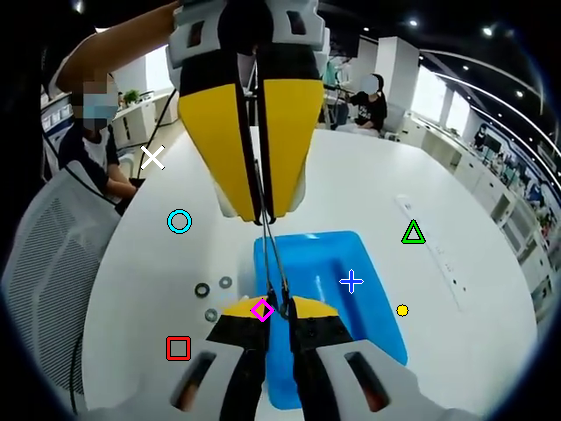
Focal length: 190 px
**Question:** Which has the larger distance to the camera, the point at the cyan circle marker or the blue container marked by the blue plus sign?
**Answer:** the point at the cyan circle marker

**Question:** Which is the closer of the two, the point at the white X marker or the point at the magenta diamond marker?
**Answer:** the point at the magenta diamond marker

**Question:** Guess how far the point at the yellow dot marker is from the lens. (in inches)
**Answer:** 7.2 inches

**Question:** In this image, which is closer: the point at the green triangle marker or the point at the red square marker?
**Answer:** the point at the red square marker

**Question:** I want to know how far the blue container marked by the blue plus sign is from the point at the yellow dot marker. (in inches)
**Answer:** 3.6 inches

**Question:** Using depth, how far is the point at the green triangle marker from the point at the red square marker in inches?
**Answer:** 16.3 inches

